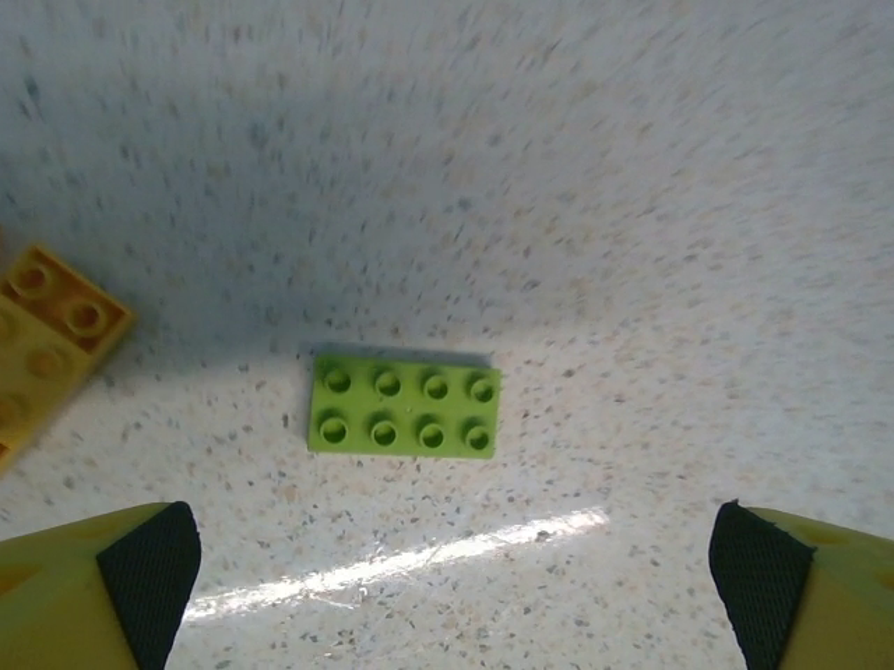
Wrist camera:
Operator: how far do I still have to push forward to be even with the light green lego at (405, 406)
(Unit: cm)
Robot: roughly 8.3 cm
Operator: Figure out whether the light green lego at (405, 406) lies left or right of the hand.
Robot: left
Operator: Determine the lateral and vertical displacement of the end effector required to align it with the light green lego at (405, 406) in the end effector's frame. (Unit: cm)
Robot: left by 1.6 cm and down by 3.1 cm
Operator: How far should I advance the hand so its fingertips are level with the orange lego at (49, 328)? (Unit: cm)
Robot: roughly 6.0 cm
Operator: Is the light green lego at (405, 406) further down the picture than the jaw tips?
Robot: no
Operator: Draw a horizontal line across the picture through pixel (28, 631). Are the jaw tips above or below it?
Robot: above
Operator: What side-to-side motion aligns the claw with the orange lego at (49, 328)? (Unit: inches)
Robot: left by 4.3 in
